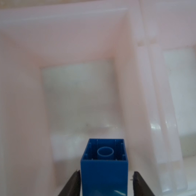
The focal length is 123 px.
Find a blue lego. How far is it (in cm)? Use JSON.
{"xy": [104, 180], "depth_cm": 8.9}
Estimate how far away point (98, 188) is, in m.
0.090
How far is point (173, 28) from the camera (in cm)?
12.7
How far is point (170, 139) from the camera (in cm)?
9.0
